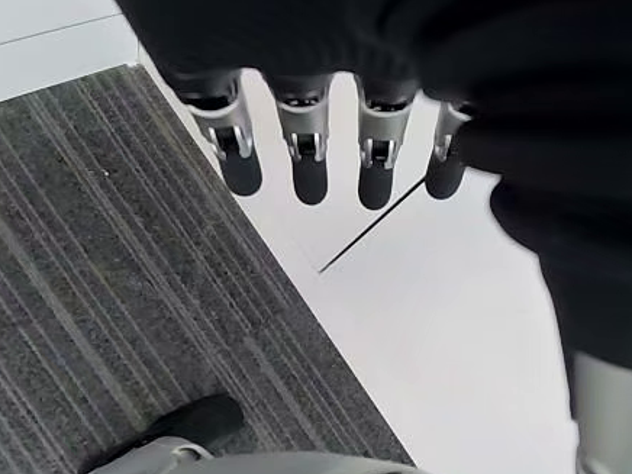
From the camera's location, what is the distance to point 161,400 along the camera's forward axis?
59.3 cm

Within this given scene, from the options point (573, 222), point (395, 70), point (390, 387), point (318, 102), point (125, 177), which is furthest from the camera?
point (125, 177)

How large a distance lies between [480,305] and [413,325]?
113 millimetres

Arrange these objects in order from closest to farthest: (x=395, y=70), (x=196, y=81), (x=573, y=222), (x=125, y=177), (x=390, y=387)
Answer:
(x=573, y=222), (x=395, y=70), (x=196, y=81), (x=390, y=387), (x=125, y=177)

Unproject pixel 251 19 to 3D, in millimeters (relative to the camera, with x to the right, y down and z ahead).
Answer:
(-9, -31, 72)

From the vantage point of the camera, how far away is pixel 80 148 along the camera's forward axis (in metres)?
0.682

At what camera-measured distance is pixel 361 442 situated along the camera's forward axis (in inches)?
24.91

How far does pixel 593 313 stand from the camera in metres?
0.058

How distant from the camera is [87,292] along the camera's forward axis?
2.027ft

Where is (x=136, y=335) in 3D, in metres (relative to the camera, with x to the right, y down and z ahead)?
(-0.227, 0.129, 0.614)

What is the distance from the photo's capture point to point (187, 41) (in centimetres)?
8.1

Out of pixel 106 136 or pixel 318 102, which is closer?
pixel 318 102

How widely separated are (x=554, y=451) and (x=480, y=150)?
411 millimetres

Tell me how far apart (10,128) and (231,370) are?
0.421 m

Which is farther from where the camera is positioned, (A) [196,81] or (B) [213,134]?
(B) [213,134]

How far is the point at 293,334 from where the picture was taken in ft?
2.181

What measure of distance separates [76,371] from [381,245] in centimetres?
40.9

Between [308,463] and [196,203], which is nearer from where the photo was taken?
[308,463]

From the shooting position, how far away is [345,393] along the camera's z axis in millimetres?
653

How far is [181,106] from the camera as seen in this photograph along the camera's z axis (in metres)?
0.745

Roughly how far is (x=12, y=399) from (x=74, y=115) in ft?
1.237

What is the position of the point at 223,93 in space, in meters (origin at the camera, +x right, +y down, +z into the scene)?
(-0.023, -0.037, 0.129)

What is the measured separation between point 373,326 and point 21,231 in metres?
0.451
